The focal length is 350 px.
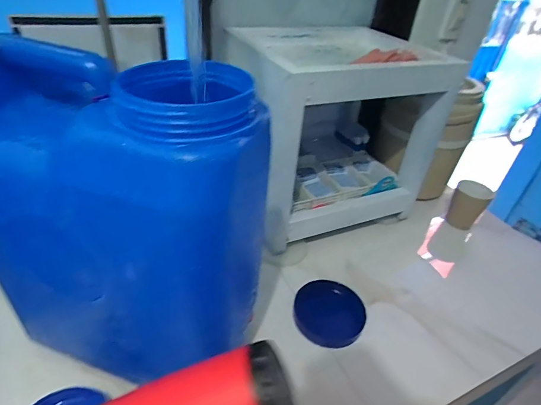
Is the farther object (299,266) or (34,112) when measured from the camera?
(299,266)

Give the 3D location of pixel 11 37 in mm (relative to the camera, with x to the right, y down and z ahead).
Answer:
(-234, -149, 318)

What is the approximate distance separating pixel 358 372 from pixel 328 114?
598 mm

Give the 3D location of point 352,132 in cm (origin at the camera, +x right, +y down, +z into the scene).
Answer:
(20.5, -17.5, 88.4)

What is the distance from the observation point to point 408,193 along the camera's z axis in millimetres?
782

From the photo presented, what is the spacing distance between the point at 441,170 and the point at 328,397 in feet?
1.997

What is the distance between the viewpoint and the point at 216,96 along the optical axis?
302 mm

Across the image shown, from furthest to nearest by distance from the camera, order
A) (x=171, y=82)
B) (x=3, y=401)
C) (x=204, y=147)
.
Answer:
(x=3, y=401)
(x=171, y=82)
(x=204, y=147)

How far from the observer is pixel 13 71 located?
0.327 meters

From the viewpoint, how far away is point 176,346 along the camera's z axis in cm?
37.7

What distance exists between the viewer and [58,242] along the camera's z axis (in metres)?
0.317

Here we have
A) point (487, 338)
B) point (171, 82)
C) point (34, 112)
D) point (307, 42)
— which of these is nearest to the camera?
point (171, 82)

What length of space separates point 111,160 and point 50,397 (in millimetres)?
355

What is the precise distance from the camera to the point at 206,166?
27.2cm

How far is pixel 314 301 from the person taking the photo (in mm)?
615

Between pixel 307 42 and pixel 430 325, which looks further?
pixel 307 42

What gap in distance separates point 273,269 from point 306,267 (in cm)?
6.7

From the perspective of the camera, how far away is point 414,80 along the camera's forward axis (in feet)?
1.928

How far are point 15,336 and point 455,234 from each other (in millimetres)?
921

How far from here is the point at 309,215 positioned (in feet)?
2.290

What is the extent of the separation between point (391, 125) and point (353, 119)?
0.098m

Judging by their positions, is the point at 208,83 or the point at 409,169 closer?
the point at 208,83

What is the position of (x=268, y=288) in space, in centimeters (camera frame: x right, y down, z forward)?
(-0.4, 15.5, 63.8)
